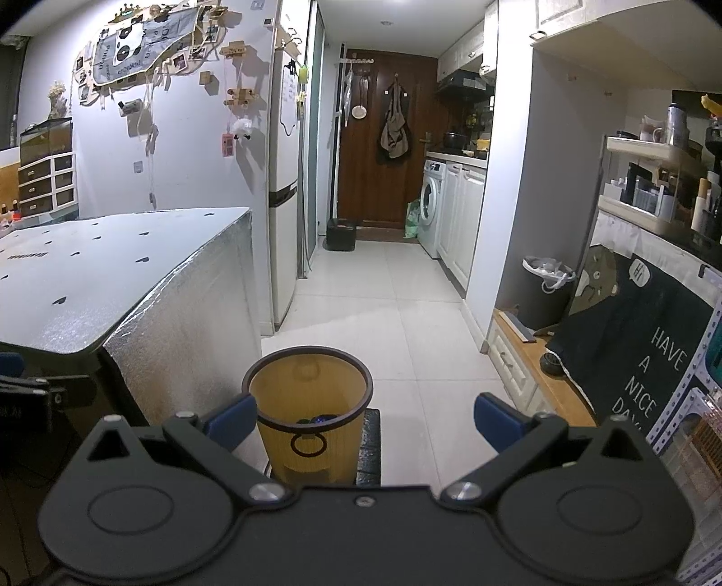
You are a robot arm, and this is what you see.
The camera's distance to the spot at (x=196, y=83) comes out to 104 centimetres.
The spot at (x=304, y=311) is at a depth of 188 centimetres.
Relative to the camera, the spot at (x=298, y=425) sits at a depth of 51 centimetres.
